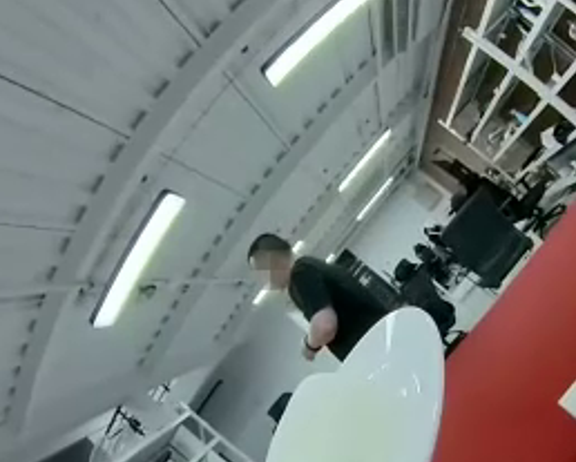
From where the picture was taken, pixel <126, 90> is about 1.87m away.
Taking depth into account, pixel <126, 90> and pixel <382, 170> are 3.15m apart.
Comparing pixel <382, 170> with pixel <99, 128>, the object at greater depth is pixel <382, 170>.
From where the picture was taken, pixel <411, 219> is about 4.02m away.
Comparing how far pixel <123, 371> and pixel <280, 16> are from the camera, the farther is pixel <123, 371>.
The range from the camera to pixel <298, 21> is 2.29m.
